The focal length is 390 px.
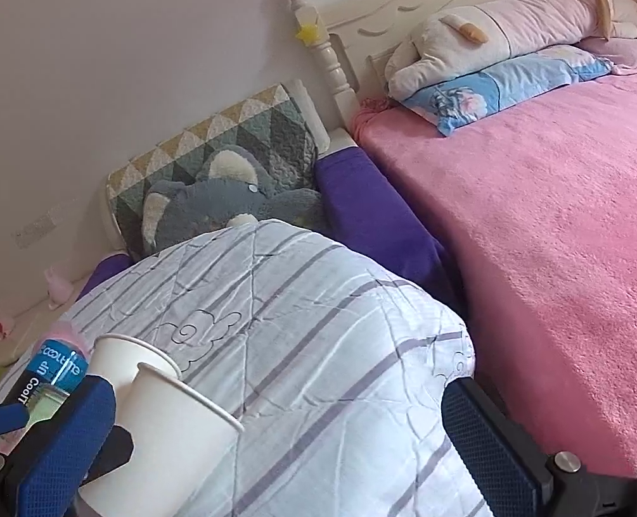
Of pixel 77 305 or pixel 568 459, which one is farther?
pixel 77 305

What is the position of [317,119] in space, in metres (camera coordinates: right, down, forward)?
(0.002, -0.411, 1.108)

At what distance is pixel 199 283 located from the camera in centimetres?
41.8

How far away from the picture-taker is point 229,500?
0.604 feet

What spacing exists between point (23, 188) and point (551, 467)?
5.614ft

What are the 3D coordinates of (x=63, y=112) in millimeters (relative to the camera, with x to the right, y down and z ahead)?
(-893, -536, 1113)

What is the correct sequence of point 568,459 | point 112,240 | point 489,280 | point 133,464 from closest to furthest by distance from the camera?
point 568,459 < point 133,464 < point 489,280 < point 112,240

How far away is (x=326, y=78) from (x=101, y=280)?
36.70 inches

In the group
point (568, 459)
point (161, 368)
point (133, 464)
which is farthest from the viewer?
point (161, 368)

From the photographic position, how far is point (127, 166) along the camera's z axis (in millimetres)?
1175

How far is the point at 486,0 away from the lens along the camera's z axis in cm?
103.0

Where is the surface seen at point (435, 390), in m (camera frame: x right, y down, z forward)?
(0.089, 0.096, 0.270)

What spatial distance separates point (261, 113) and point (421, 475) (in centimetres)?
107.0

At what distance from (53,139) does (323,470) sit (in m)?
1.477

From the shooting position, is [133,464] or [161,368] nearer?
[133,464]

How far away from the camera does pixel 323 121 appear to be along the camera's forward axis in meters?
1.261

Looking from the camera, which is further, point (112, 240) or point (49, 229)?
point (49, 229)

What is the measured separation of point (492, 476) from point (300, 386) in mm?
173

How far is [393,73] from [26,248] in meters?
1.584

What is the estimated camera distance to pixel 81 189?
4.158ft

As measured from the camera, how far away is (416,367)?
0.261m

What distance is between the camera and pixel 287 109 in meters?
1.079

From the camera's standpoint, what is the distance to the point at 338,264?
0.349 meters
